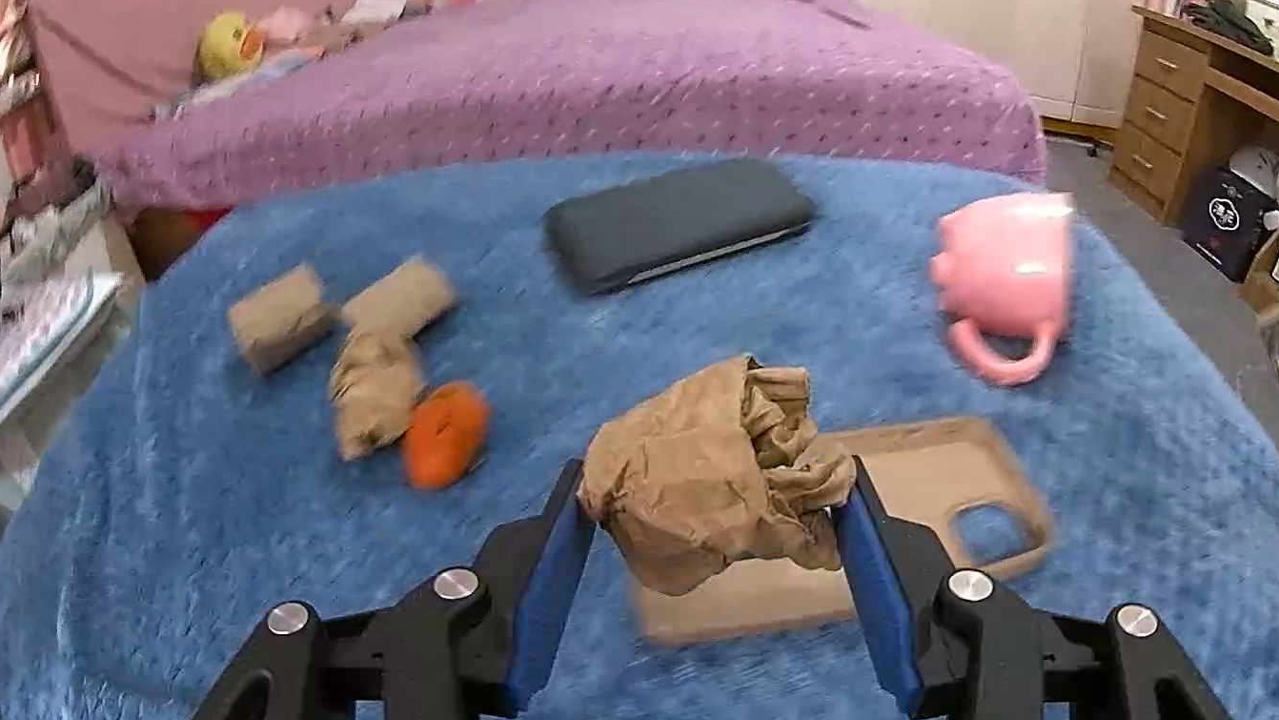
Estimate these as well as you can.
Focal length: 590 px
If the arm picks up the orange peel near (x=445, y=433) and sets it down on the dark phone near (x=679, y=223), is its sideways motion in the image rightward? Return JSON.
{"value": "yes"}

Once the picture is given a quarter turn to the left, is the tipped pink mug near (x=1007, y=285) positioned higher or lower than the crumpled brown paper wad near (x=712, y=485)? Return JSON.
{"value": "higher"}

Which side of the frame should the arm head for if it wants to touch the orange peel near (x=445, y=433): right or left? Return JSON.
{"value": "left"}

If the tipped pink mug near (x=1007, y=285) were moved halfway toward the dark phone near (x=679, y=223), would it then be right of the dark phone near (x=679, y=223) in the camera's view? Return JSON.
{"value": "yes"}

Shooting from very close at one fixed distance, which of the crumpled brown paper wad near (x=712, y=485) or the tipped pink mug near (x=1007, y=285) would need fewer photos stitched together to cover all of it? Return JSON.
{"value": "the crumpled brown paper wad"}

